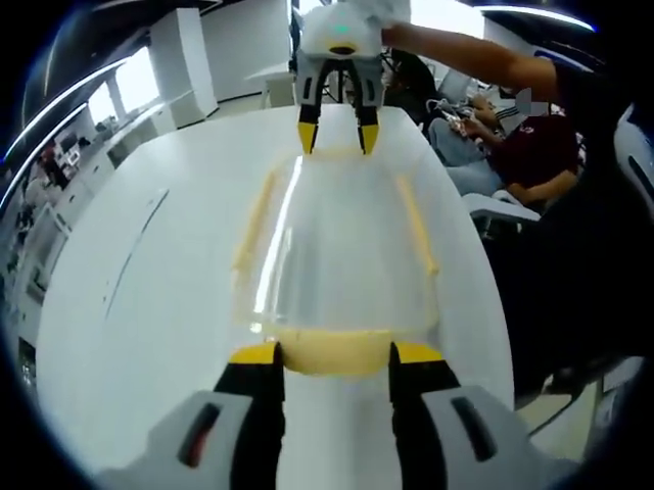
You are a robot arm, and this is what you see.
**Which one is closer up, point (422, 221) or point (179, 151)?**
point (422, 221)

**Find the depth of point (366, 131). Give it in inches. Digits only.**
8.7

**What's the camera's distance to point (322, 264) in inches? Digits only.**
8.1

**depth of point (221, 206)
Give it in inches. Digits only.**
12.3

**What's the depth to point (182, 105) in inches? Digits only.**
103.3

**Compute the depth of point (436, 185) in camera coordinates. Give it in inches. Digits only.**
12.9

